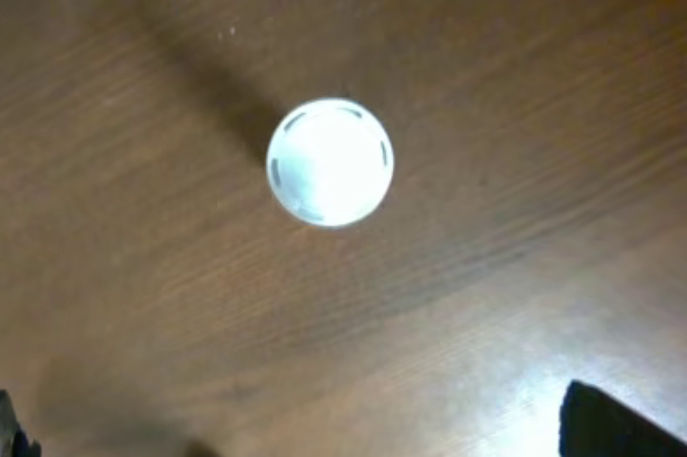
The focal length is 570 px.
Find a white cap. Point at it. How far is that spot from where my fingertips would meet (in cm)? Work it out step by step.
Where the fingertips would meet: pixel (266, 424), depth ~ 9.5 cm
White cap: pixel (329, 158), depth ~ 15.3 cm
Ahead = object depth - fingertip depth = 15.3 - 9.5 = 5.8 cm
Right of the fingertips ~ 1.7 cm
Down from the fingertips ~ -5.1 cm
Distance = sqrt(ahead**2 + right**2 + down**2) = sqrt(5.8**2 + 1.7**2 + (-5.1)**2) = 7.9 cm
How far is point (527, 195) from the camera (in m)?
0.29
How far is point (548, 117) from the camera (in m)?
0.29
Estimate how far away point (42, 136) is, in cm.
29.4
